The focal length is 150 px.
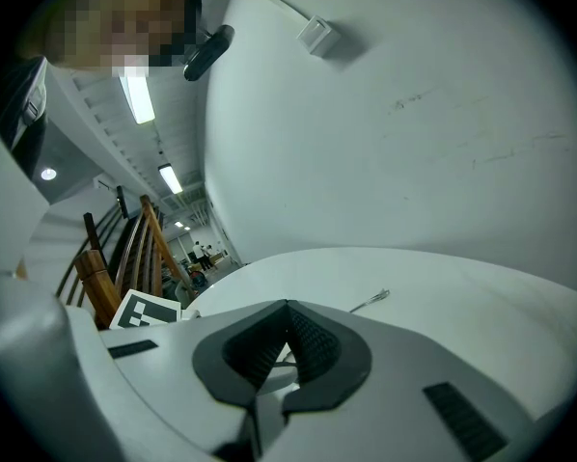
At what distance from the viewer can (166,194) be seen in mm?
2836

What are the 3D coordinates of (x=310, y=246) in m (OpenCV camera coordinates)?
(0.103, 0.074, 0.687)

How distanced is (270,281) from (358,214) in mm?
372

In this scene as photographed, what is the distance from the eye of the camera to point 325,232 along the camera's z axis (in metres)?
0.558

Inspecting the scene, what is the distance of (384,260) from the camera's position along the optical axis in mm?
316

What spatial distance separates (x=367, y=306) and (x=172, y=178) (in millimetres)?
2990

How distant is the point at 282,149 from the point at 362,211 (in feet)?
1.295

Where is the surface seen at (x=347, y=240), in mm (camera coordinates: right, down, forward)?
(204, 33, 478)

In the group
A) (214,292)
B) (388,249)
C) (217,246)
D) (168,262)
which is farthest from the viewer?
(217,246)

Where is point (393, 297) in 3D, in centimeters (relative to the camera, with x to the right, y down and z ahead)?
(18.3, 11.7, 20.9)

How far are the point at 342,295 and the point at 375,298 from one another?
7.5 centimetres

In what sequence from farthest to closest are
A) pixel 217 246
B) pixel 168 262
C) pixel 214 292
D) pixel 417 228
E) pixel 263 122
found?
1. pixel 217 246
2. pixel 168 262
3. pixel 214 292
4. pixel 263 122
5. pixel 417 228

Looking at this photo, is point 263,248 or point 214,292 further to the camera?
point 263,248

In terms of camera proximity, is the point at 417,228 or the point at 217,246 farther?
the point at 217,246

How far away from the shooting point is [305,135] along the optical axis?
0.426m

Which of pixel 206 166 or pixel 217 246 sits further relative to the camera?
pixel 217 246

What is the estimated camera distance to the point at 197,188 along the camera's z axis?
131.03 inches

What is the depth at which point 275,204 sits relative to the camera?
790 mm

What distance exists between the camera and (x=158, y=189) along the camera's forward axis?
257.2cm

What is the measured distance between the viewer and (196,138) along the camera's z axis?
1.875 meters

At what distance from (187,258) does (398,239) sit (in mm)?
5761

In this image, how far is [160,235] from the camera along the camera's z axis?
89.48 inches

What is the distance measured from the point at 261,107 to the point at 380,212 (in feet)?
2.075
